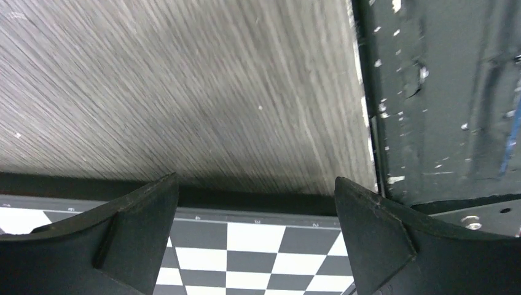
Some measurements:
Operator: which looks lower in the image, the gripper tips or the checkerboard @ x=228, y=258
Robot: the checkerboard @ x=228, y=258
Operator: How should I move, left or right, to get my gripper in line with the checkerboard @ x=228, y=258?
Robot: left
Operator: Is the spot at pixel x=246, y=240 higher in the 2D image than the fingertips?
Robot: no
